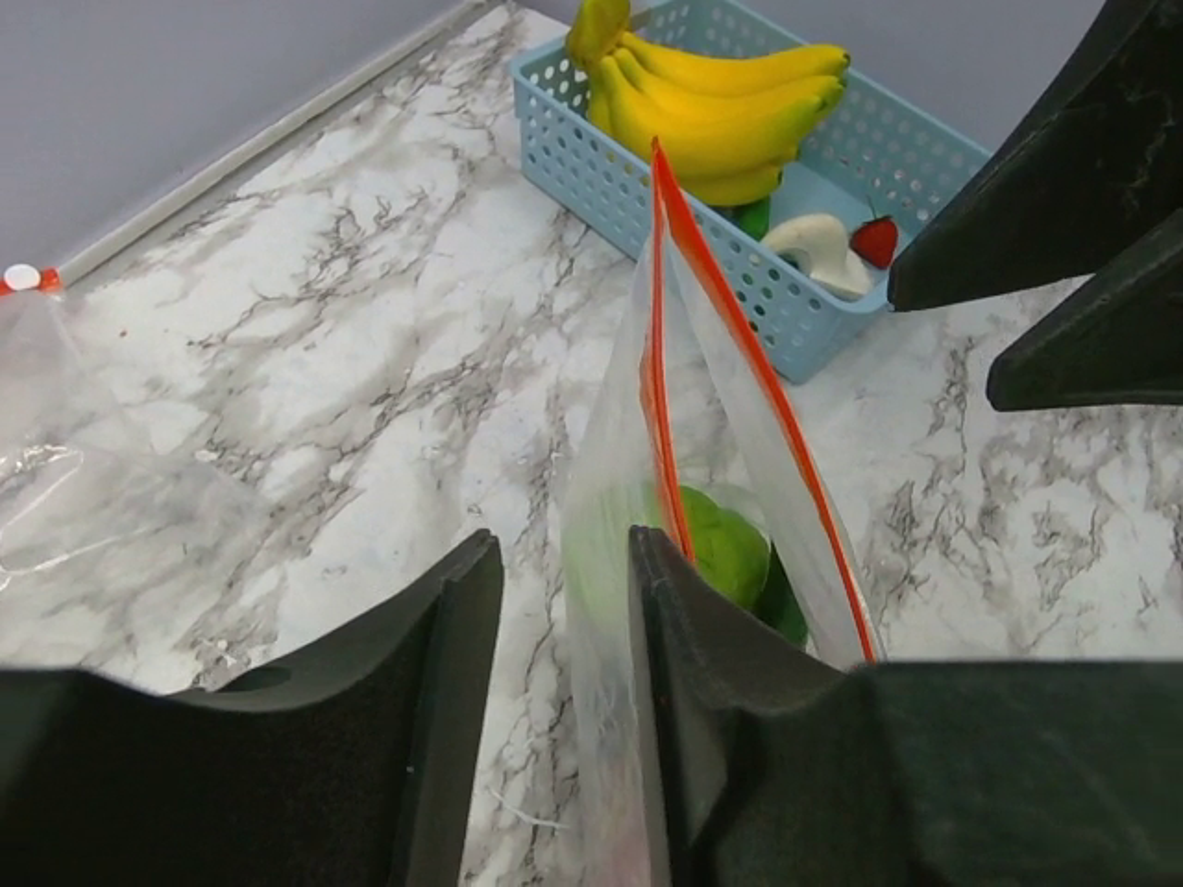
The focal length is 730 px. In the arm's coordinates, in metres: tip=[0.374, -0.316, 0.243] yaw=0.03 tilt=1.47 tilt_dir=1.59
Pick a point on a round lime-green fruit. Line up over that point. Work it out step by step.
Round lime-green fruit: pixel (721, 551)
Where the gripper would land: (535, 764)
Gap right in the image: about 0.067 m
Gap up in the image: about 0.057 m
Image right, in the arm's axes = (cos(yaw), sin(yaw)) = (cos(0.03), sin(0.03)) = (1.000, 0.030)
Image up, in the arm's axes = (-sin(yaw), cos(yaw)) = (-0.030, 1.000)
Move = gap right * image right + gap up * image up = 0.067 * (1.000, 0.030) + 0.057 * (-0.030, 1.000) = (0.065, 0.059) m
New position = tip + move = (0.374, -0.316) + (0.065, 0.059) = (0.439, -0.257) m
Distance to move = sqrt(0.065^2 + 0.059^2) = 0.088 m
Lined up to begin with (within 0.02 m)? 0.088 >= 0.02, so no
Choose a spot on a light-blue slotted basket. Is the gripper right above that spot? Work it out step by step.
Light-blue slotted basket: pixel (629, 204)
Where the gripper would land: (535, 764)
Gap right in the image: about 0.046 m
Gap up in the image: about 0.332 m
Image right, in the arm's axes = (cos(yaw), sin(yaw)) = (cos(0.03), sin(0.03)) = (1.000, 0.030)
Image up, in the arm's axes = (-sin(yaw), cos(yaw)) = (-0.030, 1.000)
Move = gap right * image right + gap up * image up = 0.046 * (1.000, 0.030) + 0.332 * (-0.030, 1.000) = (0.036, 0.333) m
New position = tip + move = (0.374, -0.316) + (0.036, 0.333) = (0.410, 0.017) m
Distance to move = sqrt(0.036^2 + 0.333^2) = 0.335 m
Lined up (within 0.02 m)? 0.335 >= 0.02, so no
